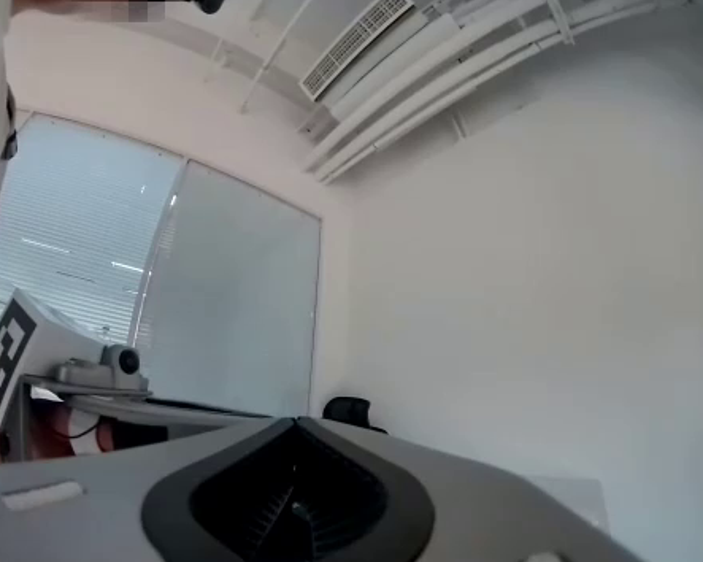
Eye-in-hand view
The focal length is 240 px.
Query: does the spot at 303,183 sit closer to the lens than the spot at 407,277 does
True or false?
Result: False.
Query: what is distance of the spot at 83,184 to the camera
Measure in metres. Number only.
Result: 0.75
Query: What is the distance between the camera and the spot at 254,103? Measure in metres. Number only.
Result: 1.73
